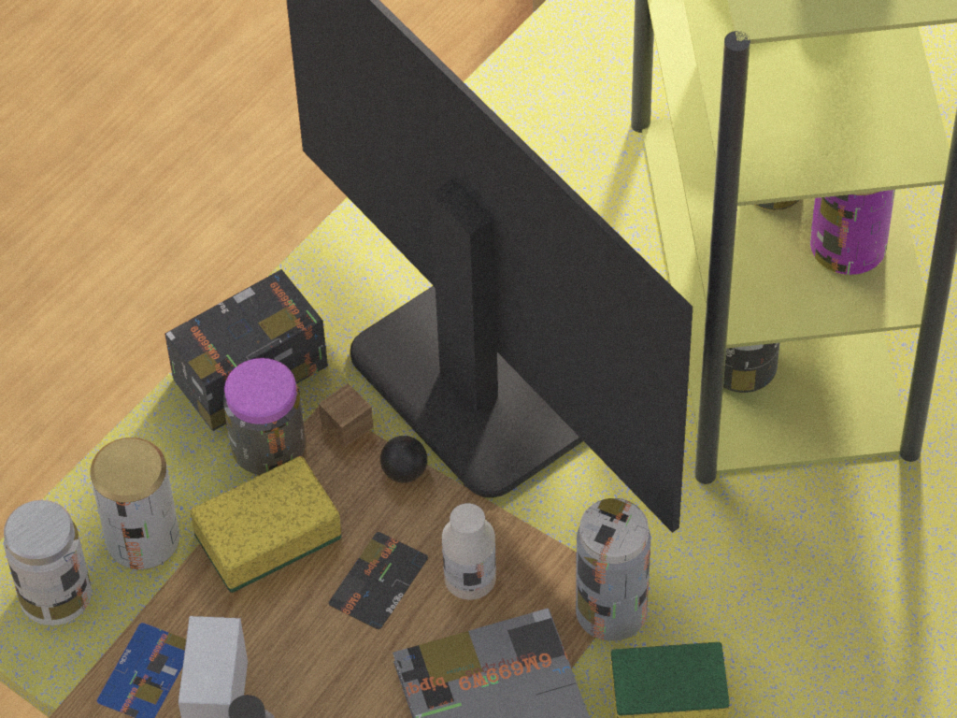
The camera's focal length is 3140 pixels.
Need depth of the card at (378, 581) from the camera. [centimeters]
277 cm
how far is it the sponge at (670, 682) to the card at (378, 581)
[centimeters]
28 cm
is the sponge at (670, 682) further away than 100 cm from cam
yes
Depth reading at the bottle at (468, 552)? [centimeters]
269 cm
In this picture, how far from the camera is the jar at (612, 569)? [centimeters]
262 cm
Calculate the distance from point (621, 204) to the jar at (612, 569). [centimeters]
50 cm
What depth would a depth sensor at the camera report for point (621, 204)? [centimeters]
300 cm
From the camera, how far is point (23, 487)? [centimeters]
370 cm
